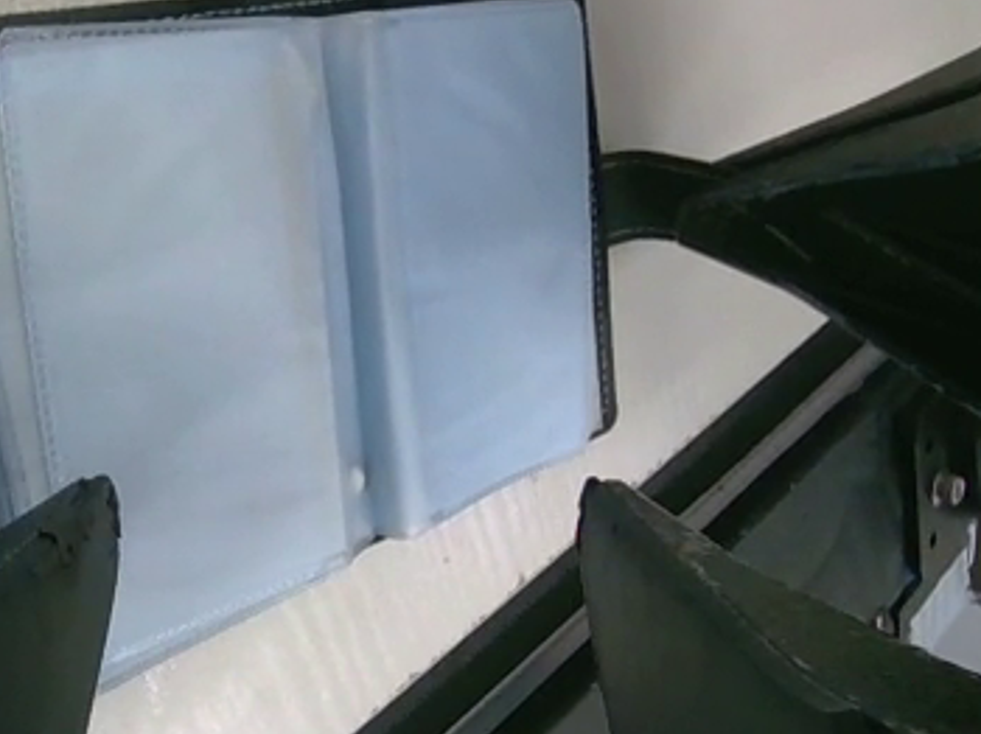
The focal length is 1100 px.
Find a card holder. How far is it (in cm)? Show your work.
Position in the image: (203, 287)
Endpoints: (178, 2), (242, 612)
Size in the image = sqrt((242 - 178)^2 + (612 - 2)^2) = 613 px
Physical size: about 10.0 cm
Distance from the camera = focal length * physical size / size in the image = 1100 * 10.0 / 613 = 17.9 cm
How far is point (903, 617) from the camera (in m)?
0.397
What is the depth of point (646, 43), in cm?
25.4
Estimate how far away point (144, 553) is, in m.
0.176
